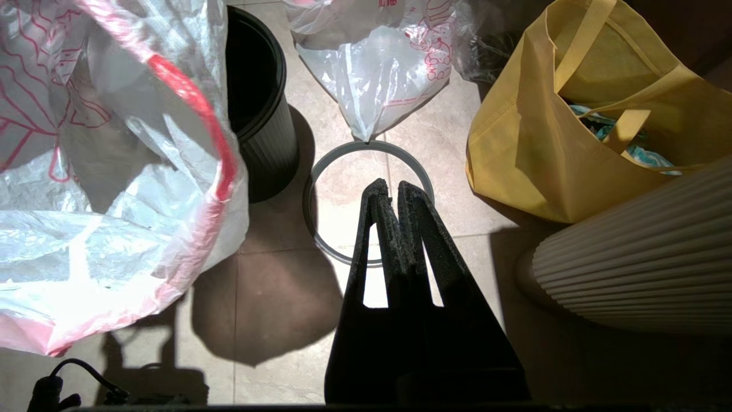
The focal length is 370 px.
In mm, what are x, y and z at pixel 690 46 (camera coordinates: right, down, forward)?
(577, -289, 655)

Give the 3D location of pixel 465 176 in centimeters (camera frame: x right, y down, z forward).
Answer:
(19.3, -6.2, 73.3)

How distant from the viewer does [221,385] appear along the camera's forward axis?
2.027ft

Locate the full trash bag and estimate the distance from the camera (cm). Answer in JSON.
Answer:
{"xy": [372, 63], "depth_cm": 73.9}

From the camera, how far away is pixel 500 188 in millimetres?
648

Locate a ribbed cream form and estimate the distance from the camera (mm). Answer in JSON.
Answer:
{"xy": [640, 264], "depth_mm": 384}

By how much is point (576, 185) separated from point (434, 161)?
30.1cm

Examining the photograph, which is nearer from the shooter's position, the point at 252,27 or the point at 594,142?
the point at 594,142

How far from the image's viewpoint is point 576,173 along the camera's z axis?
468 mm

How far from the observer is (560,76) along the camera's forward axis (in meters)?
0.506

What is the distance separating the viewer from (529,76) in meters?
0.495

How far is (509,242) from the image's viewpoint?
688 millimetres

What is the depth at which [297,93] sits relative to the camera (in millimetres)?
795

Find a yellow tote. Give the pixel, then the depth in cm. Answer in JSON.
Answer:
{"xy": [572, 126], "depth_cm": 41.7}

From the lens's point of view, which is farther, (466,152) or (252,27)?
(466,152)

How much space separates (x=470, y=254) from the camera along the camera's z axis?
68.0cm

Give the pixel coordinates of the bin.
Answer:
[260,97]

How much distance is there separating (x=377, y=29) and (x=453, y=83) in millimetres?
199

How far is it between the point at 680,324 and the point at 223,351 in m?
0.649

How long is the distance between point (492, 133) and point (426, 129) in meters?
0.169

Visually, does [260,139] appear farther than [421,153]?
No
